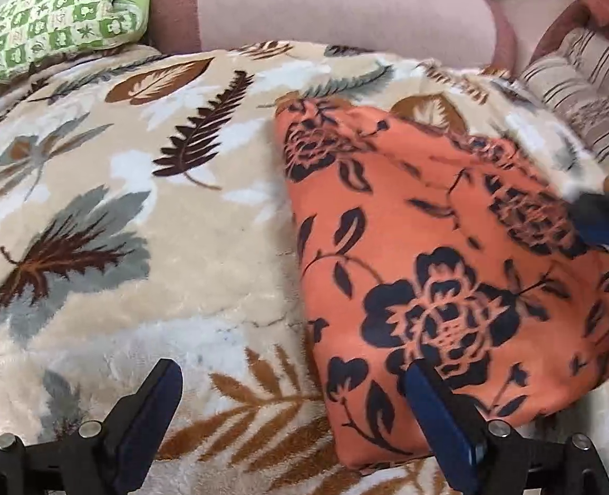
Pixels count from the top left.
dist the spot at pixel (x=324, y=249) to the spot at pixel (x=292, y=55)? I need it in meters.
0.412
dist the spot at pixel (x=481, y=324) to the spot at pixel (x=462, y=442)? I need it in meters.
0.082
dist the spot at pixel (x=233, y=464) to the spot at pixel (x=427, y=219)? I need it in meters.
0.159
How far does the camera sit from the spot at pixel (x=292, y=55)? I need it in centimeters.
44.3
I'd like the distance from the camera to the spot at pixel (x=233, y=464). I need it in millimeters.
125
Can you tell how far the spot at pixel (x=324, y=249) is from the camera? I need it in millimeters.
165
